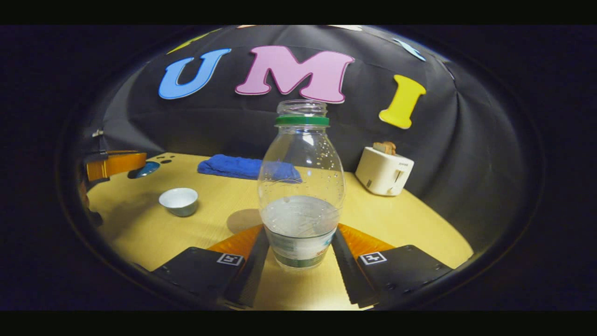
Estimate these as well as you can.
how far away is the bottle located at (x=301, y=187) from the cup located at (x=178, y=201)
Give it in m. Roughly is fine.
0.31 m
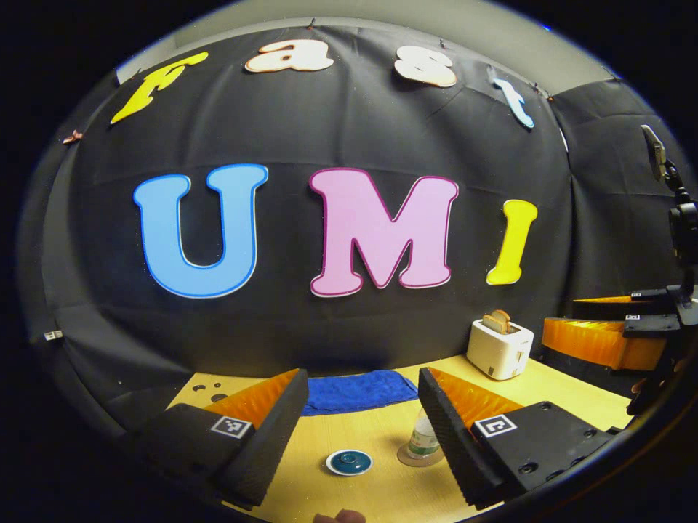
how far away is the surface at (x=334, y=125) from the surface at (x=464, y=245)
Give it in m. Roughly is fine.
0.47 m
